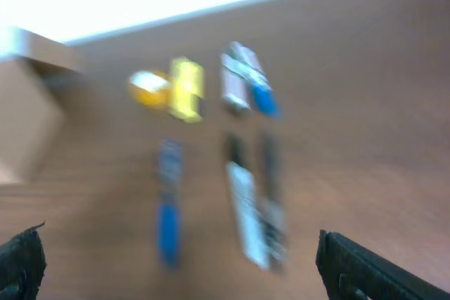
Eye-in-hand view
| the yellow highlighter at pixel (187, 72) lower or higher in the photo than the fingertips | Higher. |
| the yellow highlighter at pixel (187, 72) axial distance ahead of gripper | 34.6 cm. |
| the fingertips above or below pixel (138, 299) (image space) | Above. |
